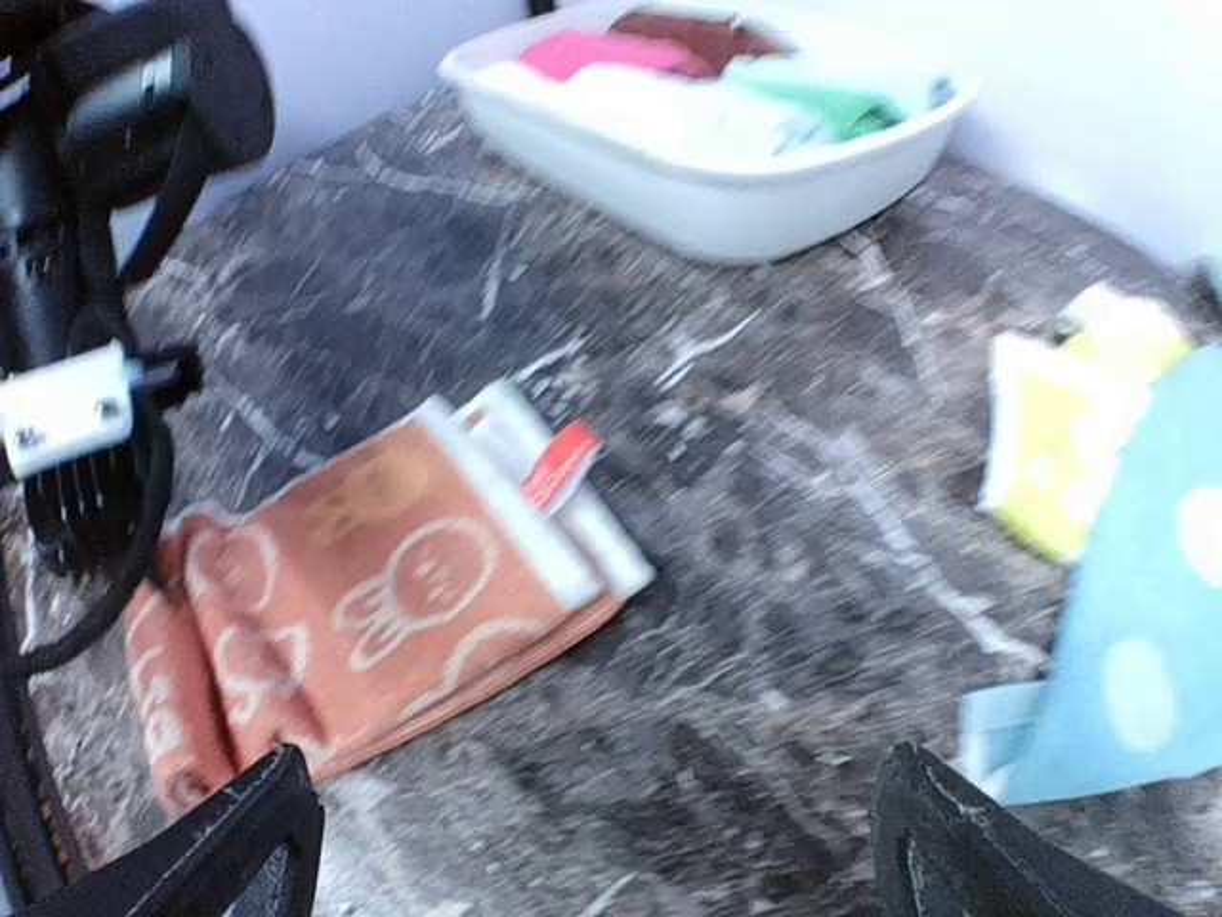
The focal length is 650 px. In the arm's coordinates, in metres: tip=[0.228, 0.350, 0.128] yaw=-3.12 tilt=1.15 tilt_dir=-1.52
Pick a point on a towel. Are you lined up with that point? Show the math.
Towel: at (337, 619)
Where the gripper would land if lowered straight down: (625, 859)
Error right in the image ≈ -0.105 m
Error up in the image ≈ 0.080 m
Image right, in the arm's axes = (cos(yaw), sin(yaw)) = (cos(-3.12), sin(-3.12)) = (-1.000, -0.022)
Image up, in the arm's axes = (-sin(yaw), cos(yaw)) = (0.022, -1.000)
Move = error right × image right + error up × image up = -0.105 × (-1.000, -0.022) + 0.080 × (0.022, -1.000) = (0.107, -0.078) m
New position = tip + move = (0.228, 0.350) + (0.107, -0.078) = (0.335, 0.272) m
Distance to move = √(0.107² + (-0.078)²) = 0.132 m
Lined up (within 0.02 m)? 0.132 ≥ 0.02, so no
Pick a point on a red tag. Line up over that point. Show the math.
Red tag: at (562, 469)
Where the gripper would land if lowered straight down: (625, 859)
Error right in the image ≈ -0.019 m
Error up in the image ≈ 0.132 m
Image right, in the arm's axes = (cos(yaw), sin(yaw)) = (cos(-3.12), sin(-3.12)) = (-1.000, -0.022)
Image up, in the arm's axes = (-sin(yaw), cos(yaw)) = (0.022, -1.000)
Move = error right × image right + error up × image up = -0.019 × (-1.000, -0.022) + 0.132 × (0.022, -1.000) = (0.022, -0.132) m
New position = tip + move = (0.228, 0.350) + (0.022, -0.132) = (0.250, 0.218) m
Distance to move = √(0.022² + (-0.132)²) = 0.134 m
Lined up to begin with (within 0.02 m)? 0.134 ≥ 0.02, so no
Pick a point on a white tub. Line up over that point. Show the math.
White tub: at (749, 214)
Where the gripper would land if lowered straight down: (625, 859)
Error right in the image ≈ 0.074 m
Error up in the image ≈ 0.272 m
Image right, in the arm's axes = (cos(yaw), sin(yaw)) = (cos(-3.12), sin(-3.12)) = (-1.000, -0.022)
Image up, in the arm's axes = (-sin(yaw), cos(yaw)) = (0.022, -1.000)
Move = error right × image right + error up × image up = 0.074 × (-1.000, -0.022) + 0.272 × (0.022, -1.000) = (-0.068, -0.274) m
New position = tip + move = (0.228, 0.350) + (-0.068, -0.274) = (0.160, 0.076) m
Distance to move = √((-0.068)² + (-0.274)²) = 0.282 m
Lined up to begin with (within 0.02 m)? 0.282 ≥ 0.02, so no
